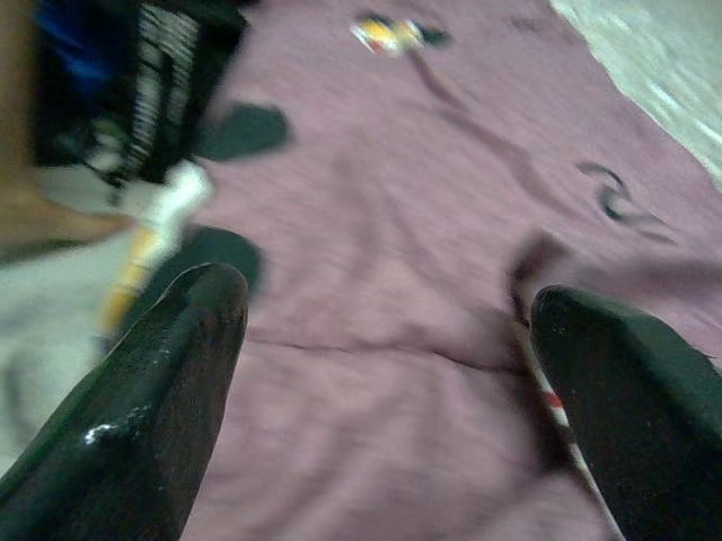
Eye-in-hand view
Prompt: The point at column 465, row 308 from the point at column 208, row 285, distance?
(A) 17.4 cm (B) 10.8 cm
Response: (A) 17.4 cm

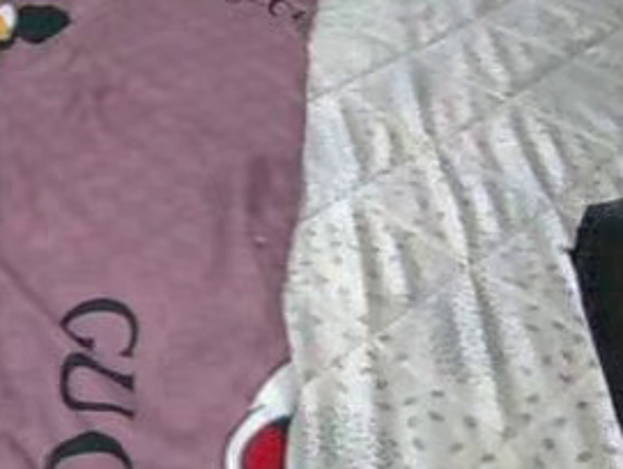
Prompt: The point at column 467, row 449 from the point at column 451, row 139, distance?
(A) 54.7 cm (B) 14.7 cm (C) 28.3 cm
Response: (C) 28.3 cm

